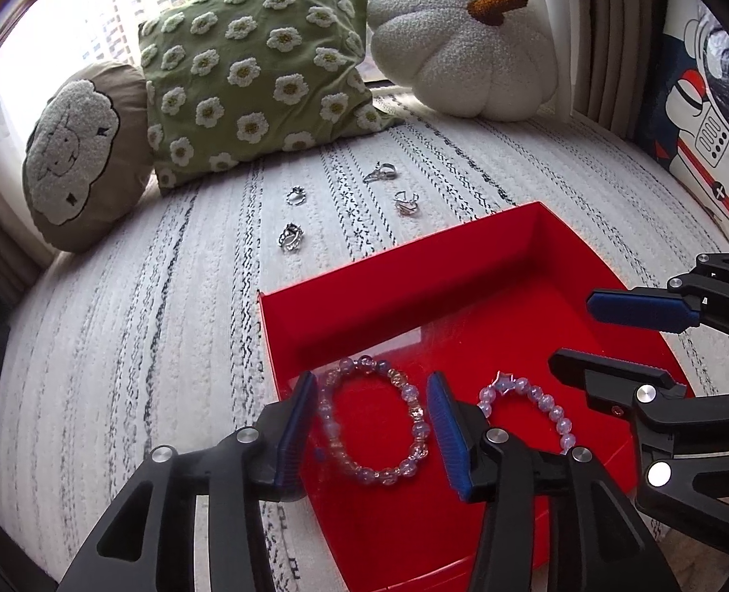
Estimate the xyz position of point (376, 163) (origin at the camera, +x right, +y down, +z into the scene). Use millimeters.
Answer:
(14, -159, 336)

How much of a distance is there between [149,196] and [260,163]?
0.24m

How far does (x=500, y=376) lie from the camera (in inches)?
6.29

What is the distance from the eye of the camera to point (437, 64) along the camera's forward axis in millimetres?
329

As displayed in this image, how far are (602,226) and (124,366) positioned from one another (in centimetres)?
49.8

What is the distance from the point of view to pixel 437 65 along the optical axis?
33.1 cm

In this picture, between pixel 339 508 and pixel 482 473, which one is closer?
pixel 482 473

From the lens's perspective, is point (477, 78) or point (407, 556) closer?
point (407, 556)

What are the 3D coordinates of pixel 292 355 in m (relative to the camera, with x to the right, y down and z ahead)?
(-0.043, 0.036, 0.175)

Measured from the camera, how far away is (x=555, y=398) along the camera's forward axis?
0.493 ft

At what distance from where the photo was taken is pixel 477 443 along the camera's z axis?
75 mm

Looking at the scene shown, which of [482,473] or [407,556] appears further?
[407,556]

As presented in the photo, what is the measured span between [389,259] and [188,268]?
22.1cm

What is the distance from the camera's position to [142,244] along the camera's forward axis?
324 mm

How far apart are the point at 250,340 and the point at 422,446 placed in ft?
0.47

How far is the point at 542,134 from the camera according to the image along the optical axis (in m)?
0.37

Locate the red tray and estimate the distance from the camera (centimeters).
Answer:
(466, 272), 20.2 centimeters

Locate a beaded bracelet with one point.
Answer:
[374, 418]

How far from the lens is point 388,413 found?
0.16 m
